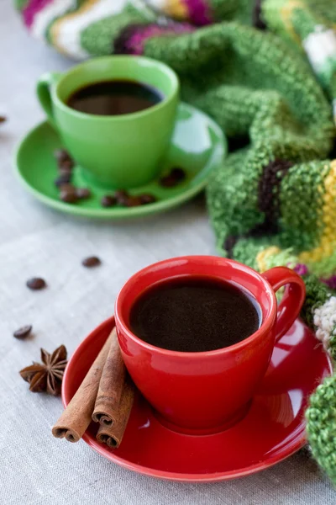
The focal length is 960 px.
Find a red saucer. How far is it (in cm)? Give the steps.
Position in the image: (231, 443)
Opposite edges: (85, 436), (329, 373)
Apparent size = √((329 - 85)² + (436 - 373)²) = 252 px
Actual size ≈ 12.4 cm
Distance from the camera = focal length × actual size / apparent size = 960 × 12.4 / 252 = 47.2 cm
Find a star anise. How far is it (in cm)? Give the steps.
Position in the image: (46, 372)
Opposite edges: (31, 390), (65, 348)
Apparent size = √((65 - 31)² + (390 - 348)²) = 54 px
Actual size ≈ 2.9 cm
Distance from the camera = focal length × actual size / apparent size = 960 × 2.9 / 54 = 51.6 cm
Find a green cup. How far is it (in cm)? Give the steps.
Position in the image: (114, 135)
Opposite edges: (45, 74), (160, 162)
Apparent size = √((160 - 45)² + (162 - 74)²) = 145 px
Actual size ≈ 9.8 cm
Distance from the camera = focal length × actual size / apparent size = 960 × 9.8 / 145 = 64.9 cm
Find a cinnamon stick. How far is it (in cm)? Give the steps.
Position in the image: (82, 401)
Opposite edges: (65, 438), (111, 333)
Apparent size = √((111 - 65)² + (438 - 333)²) = 115 px
Actual size ≈ 5.5 cm
Distance from the camera = focal length × actual size / apparent size = 960 × 5.5 / 115 = 45.9 cm
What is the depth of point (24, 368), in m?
0.53
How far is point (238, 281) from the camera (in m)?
0.49
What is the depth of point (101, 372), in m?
0.49
